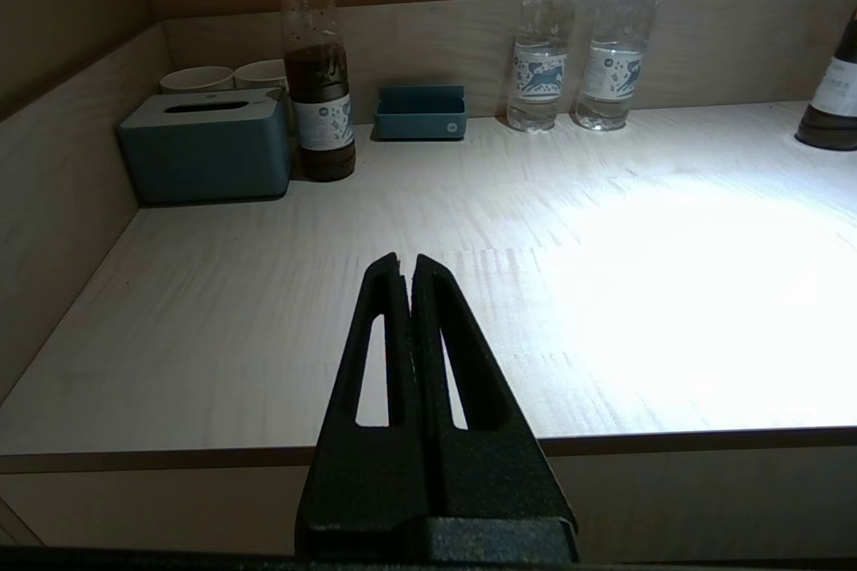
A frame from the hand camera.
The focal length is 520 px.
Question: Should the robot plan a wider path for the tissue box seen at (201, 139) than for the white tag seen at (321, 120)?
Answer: yes

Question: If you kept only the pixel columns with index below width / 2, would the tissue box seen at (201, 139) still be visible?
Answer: yes

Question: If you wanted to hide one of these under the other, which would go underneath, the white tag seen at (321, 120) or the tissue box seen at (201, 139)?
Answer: the white tag

